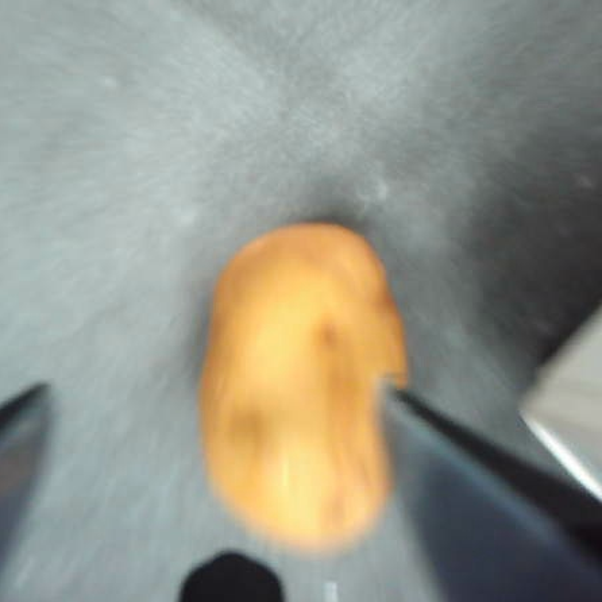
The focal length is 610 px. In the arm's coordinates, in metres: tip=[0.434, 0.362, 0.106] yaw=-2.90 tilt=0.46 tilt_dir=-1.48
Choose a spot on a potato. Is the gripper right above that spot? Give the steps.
Potato: at (301, 384)
Where the gripper would land: (215, 386)
Error right in the image ≈ 0.021 m
Error up in the image ≈ 0.001 m
Image right, in the arm's axes = (cos(yaw), sin(yaw)) = (cos(-2.90), sin(-2.90)) = (-0.971, -0.239)
Image up, in the arm's axes = (-sin(yaw), cos(yaw)) = (0.239, -0.971)
Move = error right × image right + error up × image up = 0.021 × (-0.971, -0.239) + 0.001 × (0.239, -0.971) = (-0.020, -0.006) m
Goal = tip + move = (0.434, 0.362) + (-0.020, -0.006) = (0.414, 0.356) m
Distance to move = √((-0.020)² + (-0.006)²) = 0.021 m
Lined up (within 0.02 m)? 0.021 ≥ 0.02, so no
